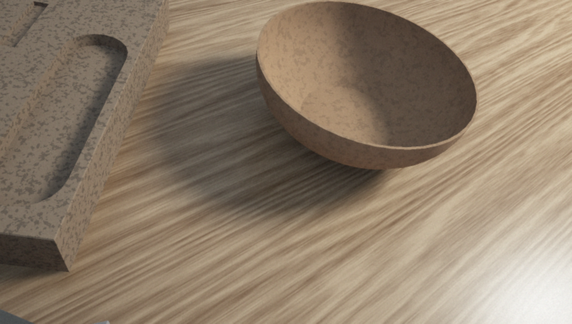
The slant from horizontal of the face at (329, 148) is 76°.
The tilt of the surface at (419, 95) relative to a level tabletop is 44°.
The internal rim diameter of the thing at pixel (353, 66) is 14 cm.
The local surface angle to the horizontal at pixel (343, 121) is 0°.
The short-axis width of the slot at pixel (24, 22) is 1 cm.
